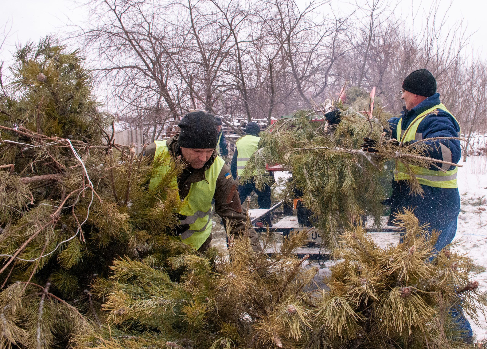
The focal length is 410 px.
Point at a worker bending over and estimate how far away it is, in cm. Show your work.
Position in the image: (201, 182)
Edges: (181, 120), (254, 250)
Span in pixels = √((254 − 181)² + (250 − 120)²) = 149 px
Actual span ≈ 81.6 cm
Distance from the camera = focal length × actual span / span in pixels = 410 × 81.6 / 149 = 224.5 cm
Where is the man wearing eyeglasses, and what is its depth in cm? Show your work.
Position in the image: (434, 176)
Edges: (415, 71), (467, 341)
Span in pixels = √((467 − 415)² + (341 − 71)²) = 275 px
Actual span ≈ 167.0 cm
Distance from the camera = focal length × actual span / span in pixels = 410 × 167.0 / 275 = 249.0 cm
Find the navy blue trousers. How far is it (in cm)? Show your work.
Position in the image: (438, 220)
Edges: (404, 180), (471, 337)
Span in pixels = √((471 − 404)² + (337 − 180)²) = 171 px
Actual span ≈ 103.1 cm
Distance from the camera = focal length × actual span / span in pixels = 410 × 103.1 / 171 = 247.2 cm
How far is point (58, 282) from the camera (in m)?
1.673
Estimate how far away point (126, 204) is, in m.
1.757
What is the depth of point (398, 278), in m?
1.289
